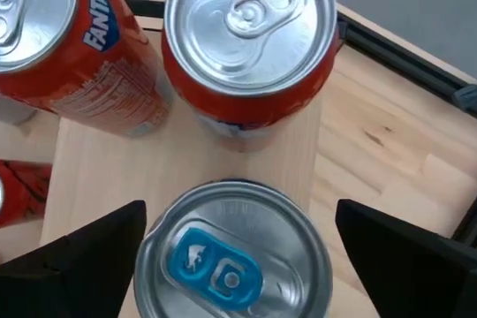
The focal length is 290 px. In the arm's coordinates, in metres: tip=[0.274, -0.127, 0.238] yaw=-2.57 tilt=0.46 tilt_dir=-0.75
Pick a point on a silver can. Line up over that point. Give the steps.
Silver can: at (232, 263)
Going straight down, the gripper lands at: (245, 209)
Offset right in the image ≈ -0.003 m
Offset up in the image ≈ -0.016 m
Image right, in the arm's axes = (cos(yaw), sin(yaw)) = (cos(-2.57), sin(-2.57)) = (-0.841, -0.541)
Image up, in the arm's axes = (-sin(yaw), cos(yaw)) = (0.541, -0.841)
Move = offset right × image right + offset up × image up = -0.003 × (-0.841, -0.541) + (-0.016) × (0.541, -0.841) = (-0.006, 0.015) m
New position = tip + move = (0.274, -0.127) + (-0.006, 0.015) = (0.268, -0.112) m
Distance to move = √((-0.006)² + 0.015²) = 0.016 m
Lined up before moving (within 0.02 m)? 0.016 < 0.02, so yes
